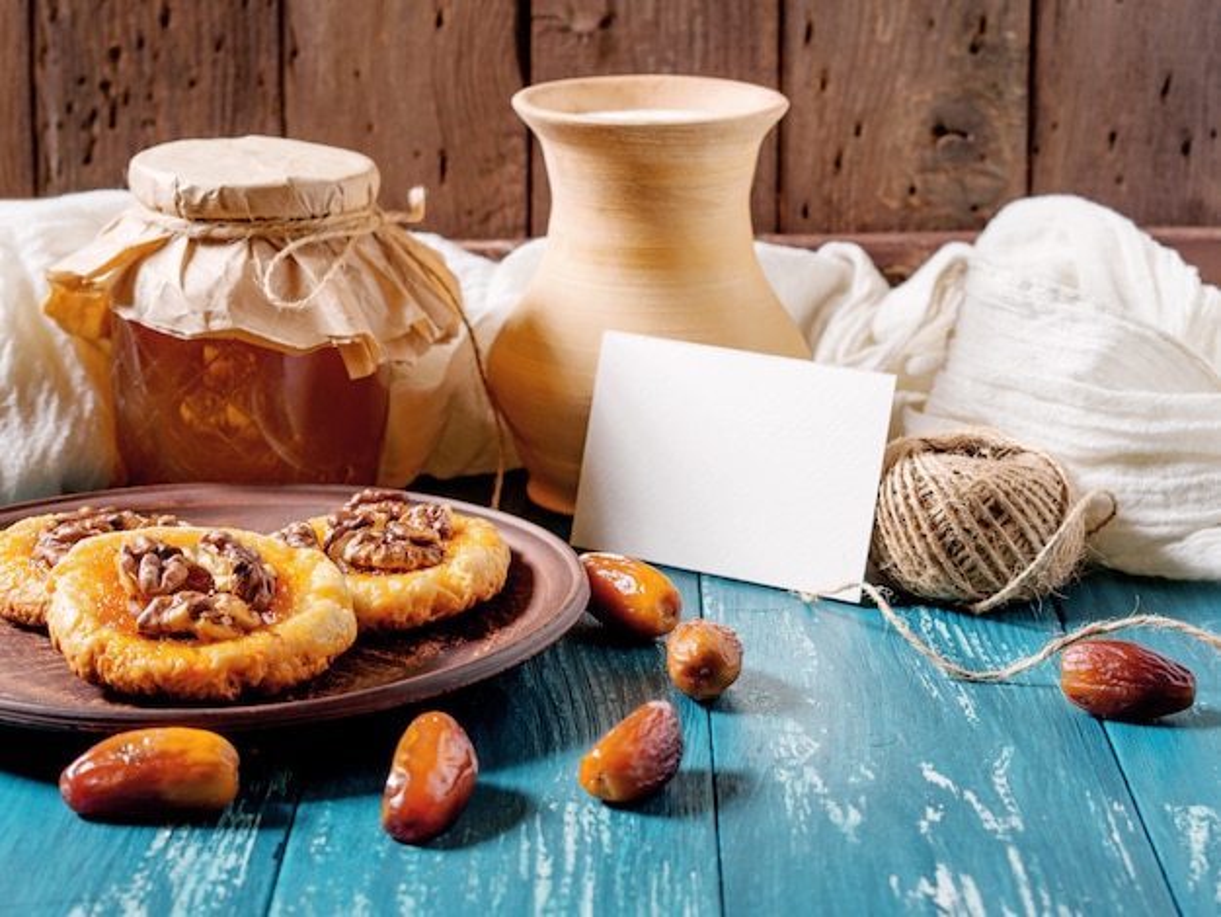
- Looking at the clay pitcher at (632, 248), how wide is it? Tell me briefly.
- Edge to edge, the clay pitcher at (632, 248) spans 94 millimeters.
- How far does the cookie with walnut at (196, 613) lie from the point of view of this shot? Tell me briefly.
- Looking through the camera, the cookie with walnut at (196, 613) is about 656 millimeters away.
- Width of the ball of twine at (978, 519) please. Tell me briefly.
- The ball of twine at (978, 519) measures 68 millimeters across.
